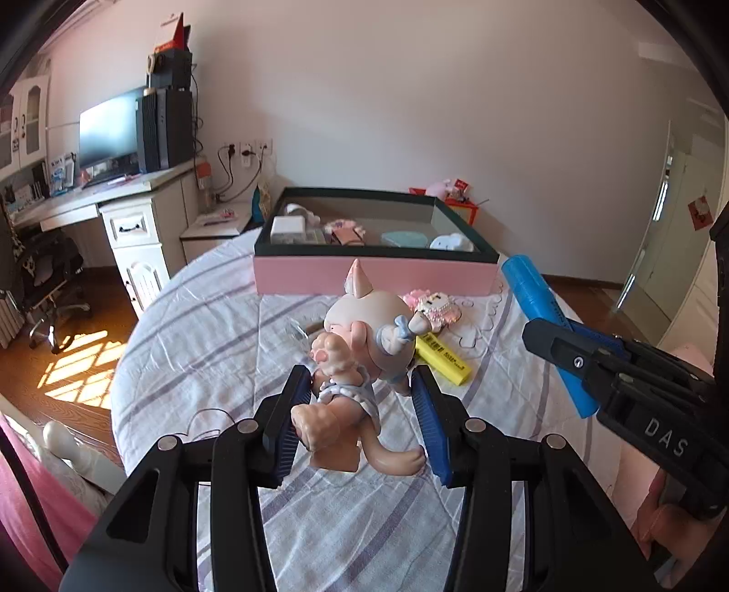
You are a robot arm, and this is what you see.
Prompt: From the camera, how far is point (224, 307)? Round it.
Response: Roughly 26cm.

Prompt: Quick one: depth of point (136, 294)? Round it.
Response: Roughly 99cm.

Prompt: Please tell me the depth of point (167, 289) as seen from the camera. Round it.
Response: Roughly 28cm.

